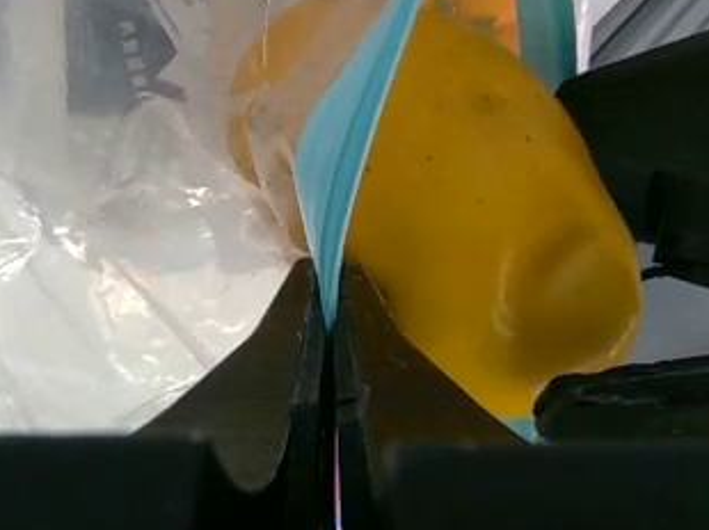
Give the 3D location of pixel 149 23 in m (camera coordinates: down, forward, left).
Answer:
(-0.079, 0.285, 0.067)

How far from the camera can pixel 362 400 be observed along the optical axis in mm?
88

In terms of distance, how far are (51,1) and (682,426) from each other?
237mm

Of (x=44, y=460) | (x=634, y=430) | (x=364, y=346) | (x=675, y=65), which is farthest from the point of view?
(x=675, y=65)

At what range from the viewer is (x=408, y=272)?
148mm

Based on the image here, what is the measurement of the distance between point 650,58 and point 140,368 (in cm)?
23.9

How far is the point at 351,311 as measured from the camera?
0.380 feet

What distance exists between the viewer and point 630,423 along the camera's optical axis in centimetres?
13.0

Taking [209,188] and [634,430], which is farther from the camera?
[209,188]

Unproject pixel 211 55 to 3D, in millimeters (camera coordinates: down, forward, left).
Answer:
(-68, 285, 47)

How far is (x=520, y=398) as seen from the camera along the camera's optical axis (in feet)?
0.484

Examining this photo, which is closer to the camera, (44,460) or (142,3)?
(44,460)

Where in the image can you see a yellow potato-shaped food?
[492, 211]

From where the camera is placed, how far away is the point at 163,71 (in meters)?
0.290

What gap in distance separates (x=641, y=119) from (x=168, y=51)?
0.545 feet

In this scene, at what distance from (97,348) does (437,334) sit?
0.726 ft

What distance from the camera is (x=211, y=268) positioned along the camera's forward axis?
32.5 cm

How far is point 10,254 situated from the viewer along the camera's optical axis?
1.021ft
